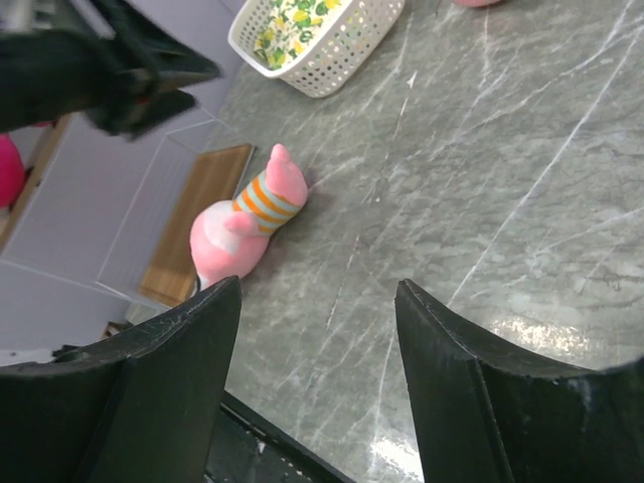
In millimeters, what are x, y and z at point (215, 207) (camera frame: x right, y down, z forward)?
(-142, -40, 495)

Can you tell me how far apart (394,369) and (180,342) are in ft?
0.90

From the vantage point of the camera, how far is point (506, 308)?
29.6 cm

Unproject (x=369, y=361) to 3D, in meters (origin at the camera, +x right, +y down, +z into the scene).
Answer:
(0.036, 0.110, 0.356)

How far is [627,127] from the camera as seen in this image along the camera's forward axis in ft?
0.95

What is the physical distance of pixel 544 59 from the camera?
1.187 ft

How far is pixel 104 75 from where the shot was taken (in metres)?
0.29

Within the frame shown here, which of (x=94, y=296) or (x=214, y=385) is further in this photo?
(x=94, y=296)

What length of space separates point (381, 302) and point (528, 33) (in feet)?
0.99

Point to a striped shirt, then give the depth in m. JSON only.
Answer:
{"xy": [267, 204], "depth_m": 0.454}

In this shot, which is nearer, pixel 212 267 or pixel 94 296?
pixel 212 267

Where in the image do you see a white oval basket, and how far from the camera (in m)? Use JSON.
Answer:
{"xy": [347, 60], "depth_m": 0.528}

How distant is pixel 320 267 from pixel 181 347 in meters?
0.35

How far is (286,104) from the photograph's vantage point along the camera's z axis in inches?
25.77

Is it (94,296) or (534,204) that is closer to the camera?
(534,204)

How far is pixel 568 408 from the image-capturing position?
0.147ft

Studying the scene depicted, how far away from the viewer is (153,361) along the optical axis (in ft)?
0.26

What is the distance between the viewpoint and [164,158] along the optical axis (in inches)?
29.75

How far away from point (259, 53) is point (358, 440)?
616 millimetres
